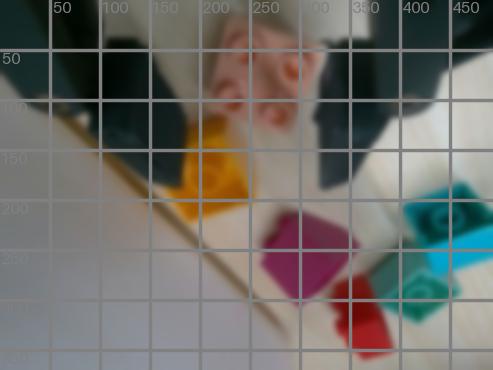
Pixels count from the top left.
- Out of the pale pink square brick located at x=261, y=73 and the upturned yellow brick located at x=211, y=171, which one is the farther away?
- The upturned yellow brick
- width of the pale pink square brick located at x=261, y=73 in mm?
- Approximately 30 mm
